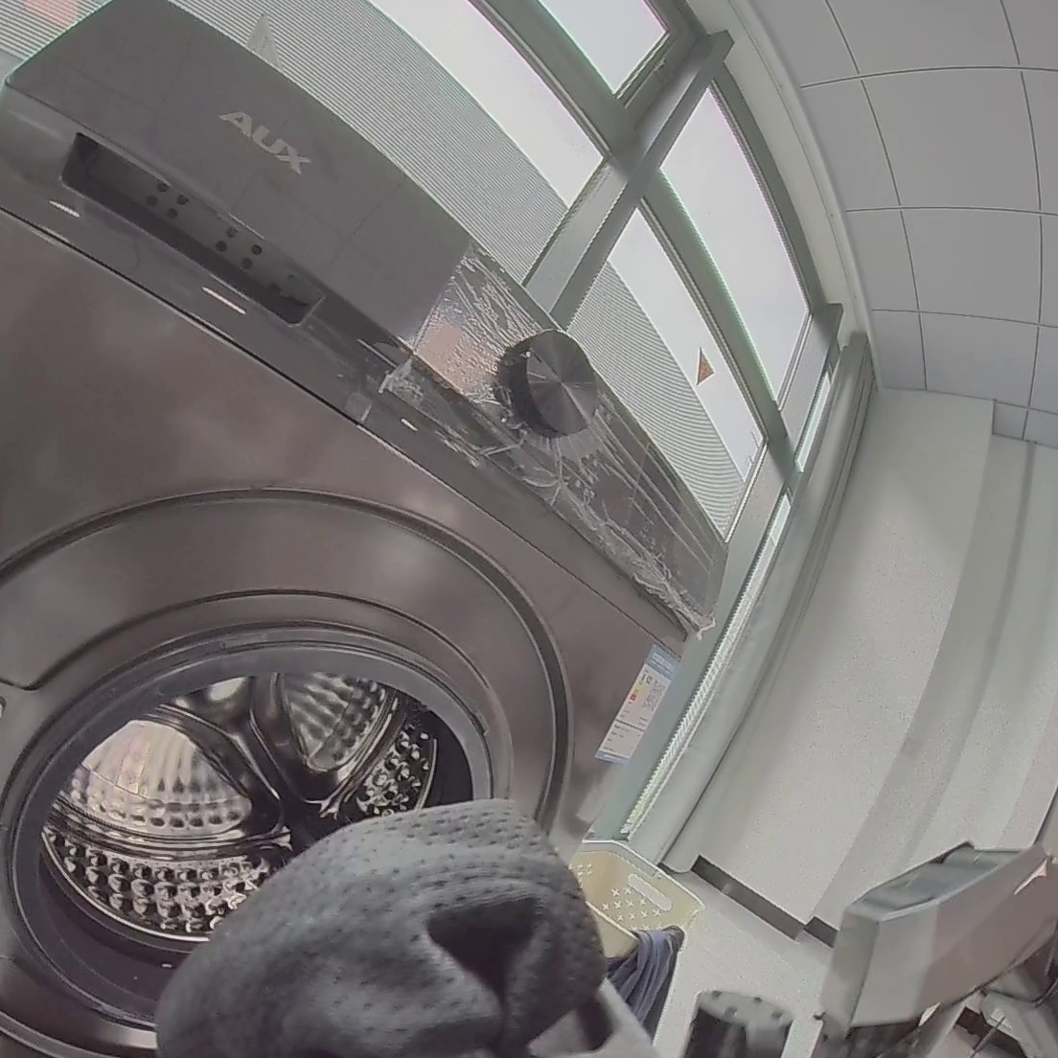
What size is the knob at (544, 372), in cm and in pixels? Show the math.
Physical span: about 5.9 cm
Endpoints: (529, 336), (572, 436)
Span in the image = sqrt((572 - 529)^2 + (436 - 336)^2) = 109 px
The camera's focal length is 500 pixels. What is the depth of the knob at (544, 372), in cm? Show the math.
Distance from the camera = focal length * physical span / span in the image = 500 * 5.9 / 109 = 27.1 cm
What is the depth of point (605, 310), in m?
1.216
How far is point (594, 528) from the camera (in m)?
0.316
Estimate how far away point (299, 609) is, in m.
0.237
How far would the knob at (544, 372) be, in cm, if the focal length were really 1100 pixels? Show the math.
Distance from the camera = focal length * physical span / span in the image = 1100 * 5.9 / 109 = 59.5 cm
